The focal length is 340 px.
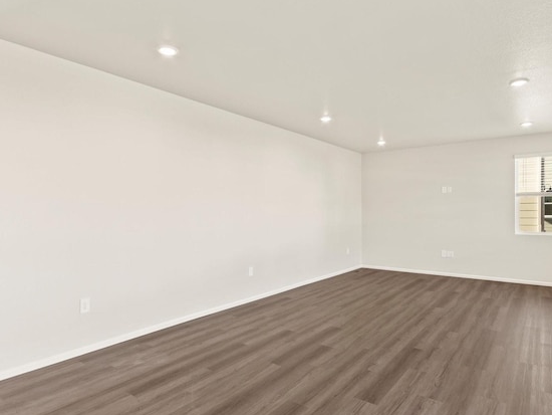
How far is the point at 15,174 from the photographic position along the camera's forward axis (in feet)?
8.59

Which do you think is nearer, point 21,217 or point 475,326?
point 21,217

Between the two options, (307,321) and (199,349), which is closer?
(199,349)

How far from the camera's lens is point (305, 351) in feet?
10.1

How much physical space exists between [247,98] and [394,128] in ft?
8.57

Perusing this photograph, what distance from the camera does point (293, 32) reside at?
246cm

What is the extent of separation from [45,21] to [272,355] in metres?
3.09

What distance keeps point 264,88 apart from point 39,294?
9.23 feet

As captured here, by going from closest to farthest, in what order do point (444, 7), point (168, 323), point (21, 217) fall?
point (444, 7) < point (21, 217) < point (168, 323)

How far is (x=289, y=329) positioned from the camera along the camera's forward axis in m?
3.63

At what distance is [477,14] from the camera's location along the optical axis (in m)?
2.21

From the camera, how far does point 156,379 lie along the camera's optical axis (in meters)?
2.55

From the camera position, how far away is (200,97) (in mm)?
3910

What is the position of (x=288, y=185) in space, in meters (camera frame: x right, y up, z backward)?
(0.20, 0.35, -5.45)

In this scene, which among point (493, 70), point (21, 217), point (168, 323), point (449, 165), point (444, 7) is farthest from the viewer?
point (449, 165)

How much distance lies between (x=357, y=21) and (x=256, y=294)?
3658 mm

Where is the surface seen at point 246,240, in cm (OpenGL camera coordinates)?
(-41, -46, -465)

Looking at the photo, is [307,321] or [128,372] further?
[307,321]

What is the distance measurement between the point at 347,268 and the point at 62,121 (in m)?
5.72

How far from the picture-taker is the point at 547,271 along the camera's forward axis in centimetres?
575

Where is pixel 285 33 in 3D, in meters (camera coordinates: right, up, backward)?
(0.07, 1.26, -2.48)

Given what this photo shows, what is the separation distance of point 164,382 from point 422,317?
3.00 meters

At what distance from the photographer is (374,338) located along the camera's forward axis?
11.1ft
